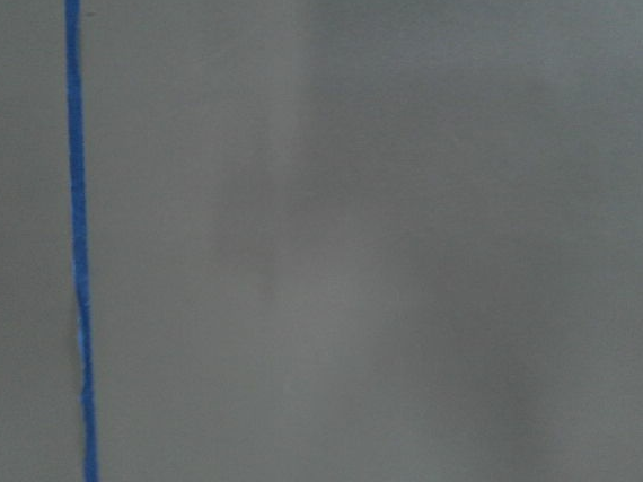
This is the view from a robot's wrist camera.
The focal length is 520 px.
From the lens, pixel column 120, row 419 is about 30.2 centimeters away.
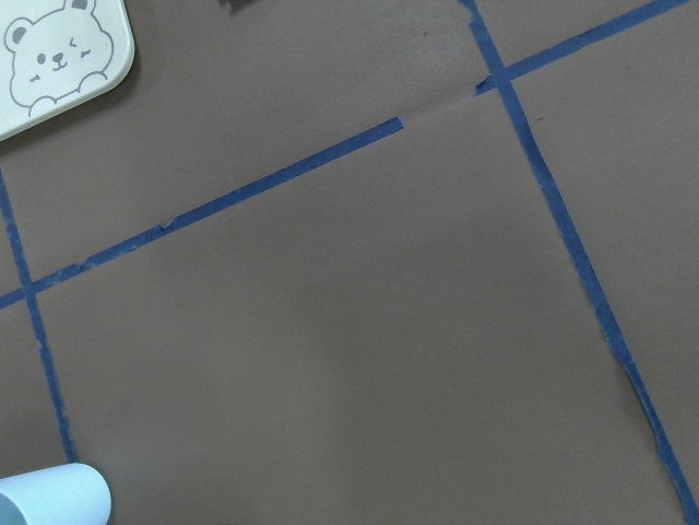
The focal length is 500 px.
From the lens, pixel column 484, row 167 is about 34.0 centimeters away.
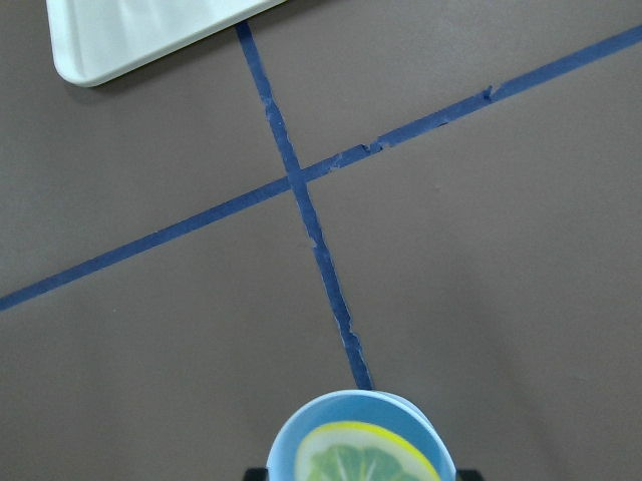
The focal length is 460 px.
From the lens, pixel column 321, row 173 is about 30.1 centimeters away.
